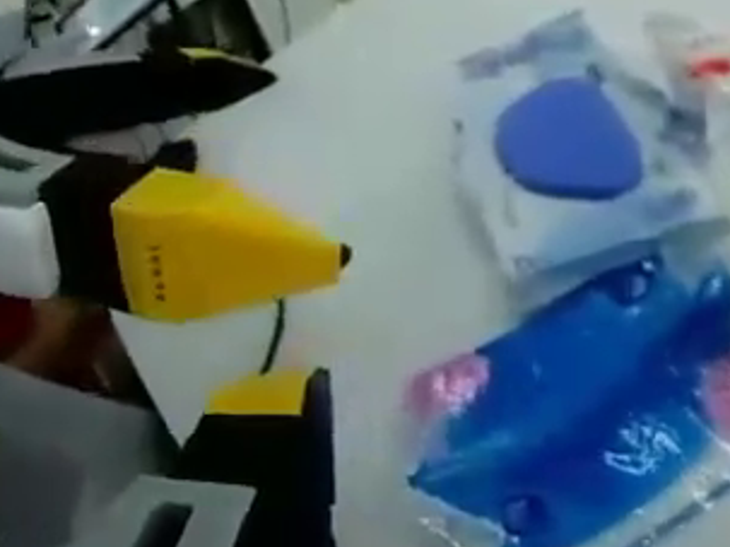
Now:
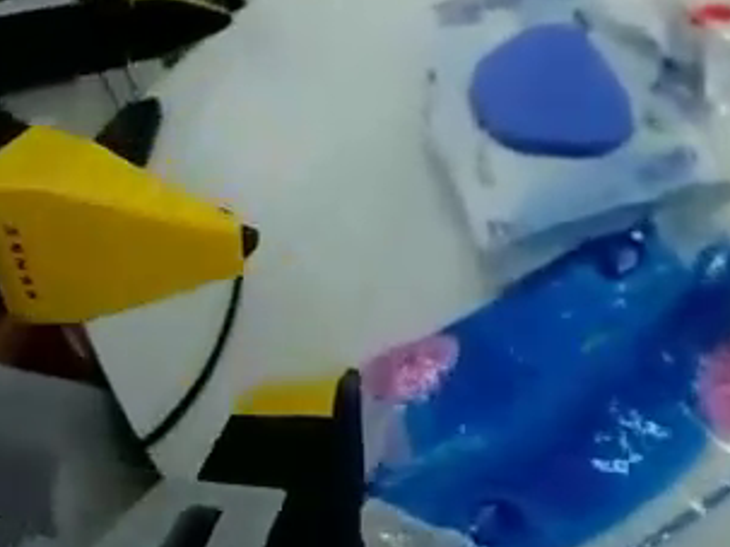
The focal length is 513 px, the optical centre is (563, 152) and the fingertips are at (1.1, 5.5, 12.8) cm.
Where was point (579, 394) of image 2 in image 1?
[597, 402]
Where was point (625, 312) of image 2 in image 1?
[636, 331]
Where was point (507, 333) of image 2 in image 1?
[531, 351]
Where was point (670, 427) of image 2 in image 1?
[678, 429]
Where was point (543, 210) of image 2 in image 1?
[562, 247]
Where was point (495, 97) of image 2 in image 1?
[518, 146]
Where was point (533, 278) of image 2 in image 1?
[555, 304]
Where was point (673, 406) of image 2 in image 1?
[679, 410]
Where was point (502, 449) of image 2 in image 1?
[529, 450]
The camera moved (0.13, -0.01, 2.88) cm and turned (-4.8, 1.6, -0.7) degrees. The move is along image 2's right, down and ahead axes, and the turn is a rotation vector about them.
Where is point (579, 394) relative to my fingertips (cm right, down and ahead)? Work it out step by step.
In image 1: (597, 402)
Lens distortion: too large to triangulate
Estimated depth ≈ 14.9 cm
Right of the camera ≈ 0.5 cm
Down from the camera ≈ 7.6 cm
From the fingertips = (right, down, depth) - fingertips = (0.5, 7.6, 14.9) - (1.1, 5.5, 12.8) = (-0.6, 2.1, 2.1) cm
Would the fingertips close on that exact spot? no
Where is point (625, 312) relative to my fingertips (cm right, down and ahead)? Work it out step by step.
In image 1: (636, 331)
Lens distortion: too large to triangulate
Estimated depth ≈ 16.8 cm
Right of the camera ≈ 2.1 cm
Down from the camera ≈ 5.4 cm
From the fingertips = (right, down, depth) - fingertips = (2.1, 5.4, 16.8) - (1.1, 5.5, 12.8) = (1.0, -0.1, 4.0) cm
Would the fingertips close on that exact spot? no
